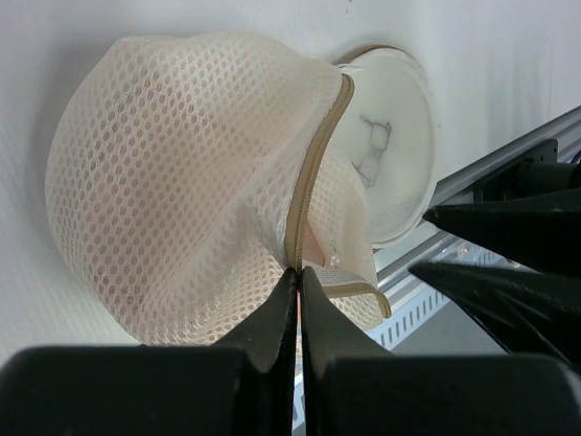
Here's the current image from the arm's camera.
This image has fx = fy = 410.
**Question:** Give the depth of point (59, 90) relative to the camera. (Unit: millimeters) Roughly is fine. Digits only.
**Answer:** 195

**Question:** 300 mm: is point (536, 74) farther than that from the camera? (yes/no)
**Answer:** yes

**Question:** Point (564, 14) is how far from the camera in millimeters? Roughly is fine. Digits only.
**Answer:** 511

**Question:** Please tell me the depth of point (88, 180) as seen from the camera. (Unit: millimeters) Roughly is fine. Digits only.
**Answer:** 174

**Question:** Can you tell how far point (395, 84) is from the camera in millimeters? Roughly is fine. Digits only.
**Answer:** 335

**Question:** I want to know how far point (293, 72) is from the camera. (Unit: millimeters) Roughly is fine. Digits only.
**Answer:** 213

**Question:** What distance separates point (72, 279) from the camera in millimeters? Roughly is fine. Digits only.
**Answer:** 213

